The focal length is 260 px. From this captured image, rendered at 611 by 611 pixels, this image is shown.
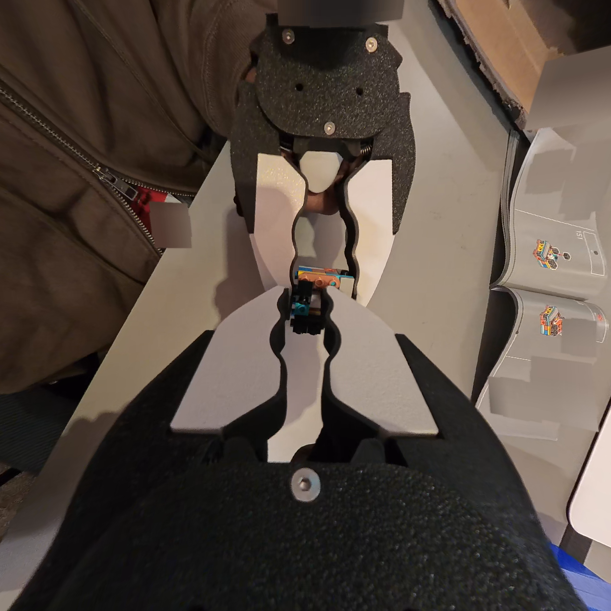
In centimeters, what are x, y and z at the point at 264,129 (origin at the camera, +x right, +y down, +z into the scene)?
(-2.1, -9.0, 13.1)

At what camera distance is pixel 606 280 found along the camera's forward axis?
12.87 inches

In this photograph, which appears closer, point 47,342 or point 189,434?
point 189,434

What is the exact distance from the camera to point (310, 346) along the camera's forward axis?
0.267 meters

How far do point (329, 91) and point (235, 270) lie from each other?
6.54 inches

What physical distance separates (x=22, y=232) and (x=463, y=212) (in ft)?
1.327

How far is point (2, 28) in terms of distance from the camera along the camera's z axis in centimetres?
14.7

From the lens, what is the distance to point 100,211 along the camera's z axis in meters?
0.223

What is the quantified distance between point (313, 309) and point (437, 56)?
0.340 m

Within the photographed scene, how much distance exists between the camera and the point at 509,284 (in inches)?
11.42

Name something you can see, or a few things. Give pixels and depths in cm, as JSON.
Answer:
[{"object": "open instruction booklet", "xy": [555, 264], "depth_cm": 28.8}, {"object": "small black-and-teal sub-assembly", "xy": [302, 314], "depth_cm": 14.5}]

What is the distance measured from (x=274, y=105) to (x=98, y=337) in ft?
0.909

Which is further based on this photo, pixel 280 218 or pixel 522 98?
pixel 522 98

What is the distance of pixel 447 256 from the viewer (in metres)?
0.291

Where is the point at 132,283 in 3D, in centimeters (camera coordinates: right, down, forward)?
(-18.4, -2.4, 27.3)

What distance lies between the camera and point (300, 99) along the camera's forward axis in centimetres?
12.6

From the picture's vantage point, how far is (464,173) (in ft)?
0.960

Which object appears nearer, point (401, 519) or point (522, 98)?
point (401, 519)
